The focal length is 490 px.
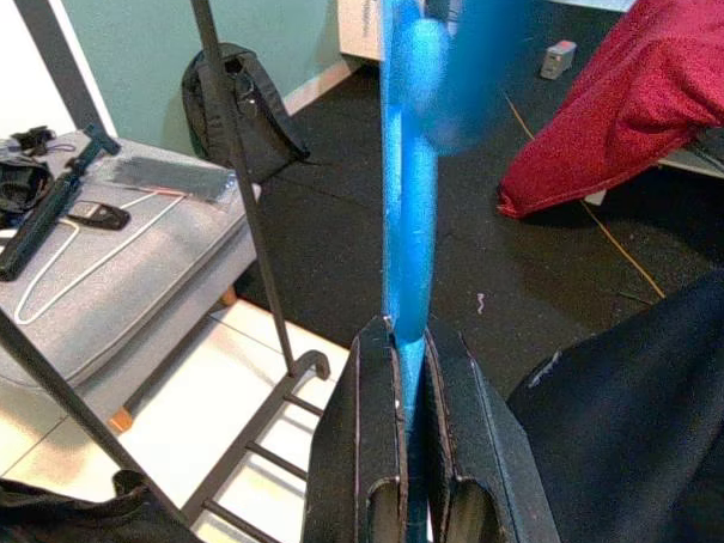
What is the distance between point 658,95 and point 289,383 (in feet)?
3.120

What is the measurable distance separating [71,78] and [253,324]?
0.673m

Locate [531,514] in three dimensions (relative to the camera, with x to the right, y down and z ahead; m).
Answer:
(0.023, 0.033, 0.064)

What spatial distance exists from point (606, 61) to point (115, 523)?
1.470 metres

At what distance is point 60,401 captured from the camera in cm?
45.6

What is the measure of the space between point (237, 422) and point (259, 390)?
2.91 inches

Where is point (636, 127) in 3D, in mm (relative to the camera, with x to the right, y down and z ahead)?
(593, -312, 1028)

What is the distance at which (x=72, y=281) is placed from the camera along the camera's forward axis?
72.4 cm

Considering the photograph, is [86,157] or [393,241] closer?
[393,241]

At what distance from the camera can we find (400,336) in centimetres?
8.2

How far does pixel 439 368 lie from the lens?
0.080 metres

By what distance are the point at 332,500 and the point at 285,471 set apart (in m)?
0.855

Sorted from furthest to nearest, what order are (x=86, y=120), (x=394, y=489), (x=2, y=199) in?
(x=86, y=120) > (x=2, y=199) > (x=394, y=489)

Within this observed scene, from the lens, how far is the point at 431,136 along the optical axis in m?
0.067

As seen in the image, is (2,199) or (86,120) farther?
(86,120)

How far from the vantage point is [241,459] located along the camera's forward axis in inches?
34.01

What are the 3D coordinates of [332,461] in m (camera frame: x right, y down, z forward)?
(-0.004, 0.028, 0.072)

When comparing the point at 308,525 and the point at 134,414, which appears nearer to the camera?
the point at 308,525

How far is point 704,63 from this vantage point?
0.952 metres

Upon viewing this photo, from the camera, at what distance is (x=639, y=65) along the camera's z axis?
1.022 metres

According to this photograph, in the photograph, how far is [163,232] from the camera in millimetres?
805

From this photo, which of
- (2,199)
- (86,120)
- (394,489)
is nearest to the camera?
(394,489)

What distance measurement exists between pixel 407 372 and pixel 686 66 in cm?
117.4
